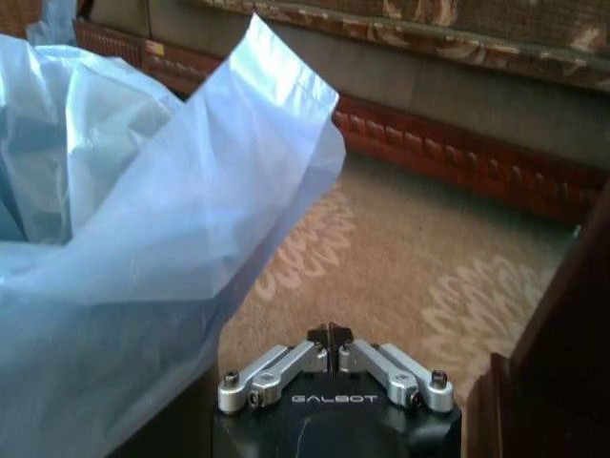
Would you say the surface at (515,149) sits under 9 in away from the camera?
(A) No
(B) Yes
(A) No
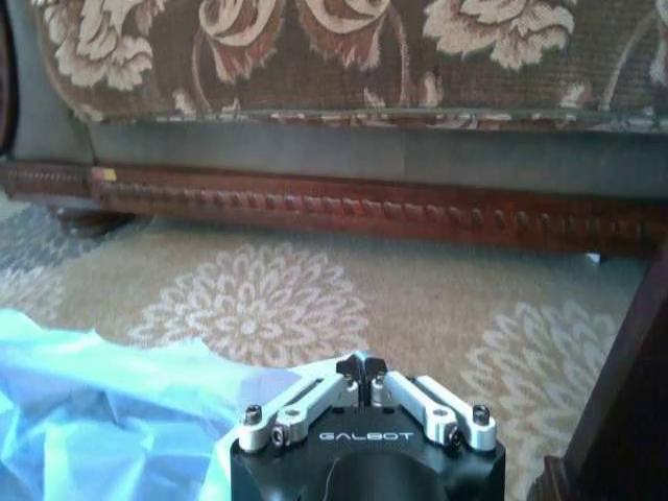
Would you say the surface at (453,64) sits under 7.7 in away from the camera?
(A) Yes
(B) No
(B) No
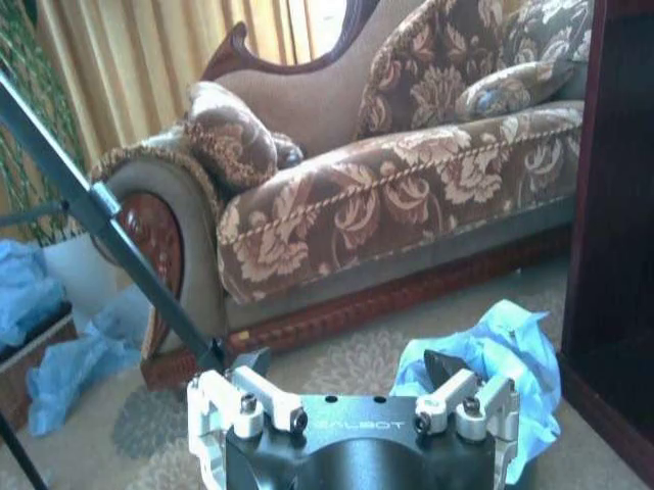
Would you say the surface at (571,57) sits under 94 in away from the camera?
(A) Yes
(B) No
(A) Yes
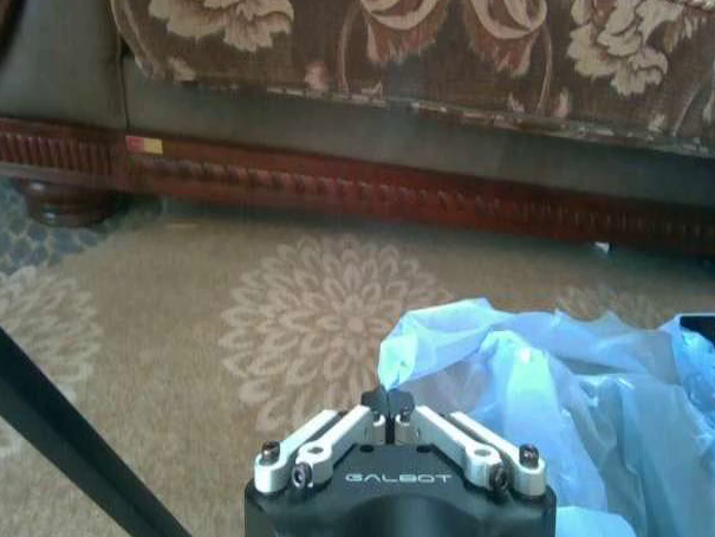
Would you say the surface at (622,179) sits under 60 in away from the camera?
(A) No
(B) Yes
(B) Yes
